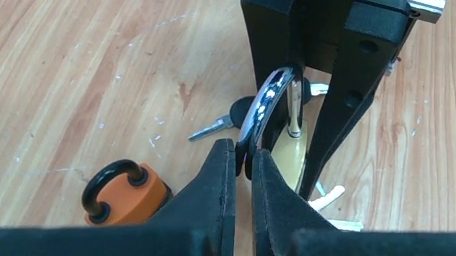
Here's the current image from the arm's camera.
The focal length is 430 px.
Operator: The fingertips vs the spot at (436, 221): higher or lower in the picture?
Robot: Higher.
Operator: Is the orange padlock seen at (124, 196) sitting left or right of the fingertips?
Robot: Left.
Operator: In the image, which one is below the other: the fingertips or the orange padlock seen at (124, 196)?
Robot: The orange padlock seen at (124, 196).
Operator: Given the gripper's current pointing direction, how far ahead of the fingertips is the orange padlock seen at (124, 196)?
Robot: Approximately 2.2cm.
